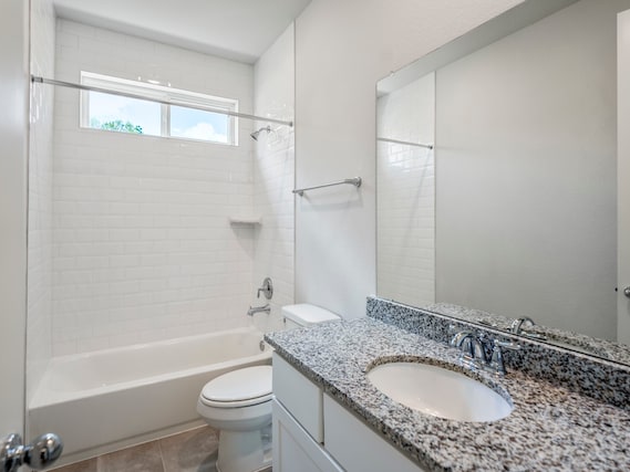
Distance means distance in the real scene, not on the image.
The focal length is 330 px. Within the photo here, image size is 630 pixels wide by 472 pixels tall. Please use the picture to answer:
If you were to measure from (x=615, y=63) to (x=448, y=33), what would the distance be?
23.3 inches

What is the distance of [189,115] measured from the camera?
9.22 ft

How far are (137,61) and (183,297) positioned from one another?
1944 millimetres

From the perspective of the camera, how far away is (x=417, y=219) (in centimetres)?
145

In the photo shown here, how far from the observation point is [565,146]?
947 mm

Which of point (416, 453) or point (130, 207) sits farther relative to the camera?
point (130, 207)

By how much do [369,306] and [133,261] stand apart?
197 cm

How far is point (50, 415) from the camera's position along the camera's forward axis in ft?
5.69

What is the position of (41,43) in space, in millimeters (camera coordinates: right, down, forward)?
(-1596, -1124, 1896)

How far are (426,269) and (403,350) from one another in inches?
15.8

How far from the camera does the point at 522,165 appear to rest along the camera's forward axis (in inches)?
41.6

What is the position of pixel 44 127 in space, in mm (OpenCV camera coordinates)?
(-1695, -680, 2038)

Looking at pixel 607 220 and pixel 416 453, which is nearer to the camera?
pixel 416 453

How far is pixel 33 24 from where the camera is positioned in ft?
5.58

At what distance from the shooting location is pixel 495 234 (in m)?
1.15

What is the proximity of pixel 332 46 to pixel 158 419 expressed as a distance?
2480 mm

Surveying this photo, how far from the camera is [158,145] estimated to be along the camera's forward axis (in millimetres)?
2674

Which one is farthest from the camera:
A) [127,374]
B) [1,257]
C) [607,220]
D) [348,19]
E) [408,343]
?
[127,374]

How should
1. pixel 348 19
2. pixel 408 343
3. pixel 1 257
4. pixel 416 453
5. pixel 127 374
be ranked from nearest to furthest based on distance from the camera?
pixel 1 257 → pixel 416 453 → pixel 408 343 → pixel 348 19 → pixel 127 374

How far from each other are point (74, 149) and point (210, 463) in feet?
7.58

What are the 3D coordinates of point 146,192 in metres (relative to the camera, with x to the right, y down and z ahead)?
(-1.36, -0.35, 2.63)

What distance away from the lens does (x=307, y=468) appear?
1.03 metres

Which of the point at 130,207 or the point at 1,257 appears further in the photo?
the point at 130,207
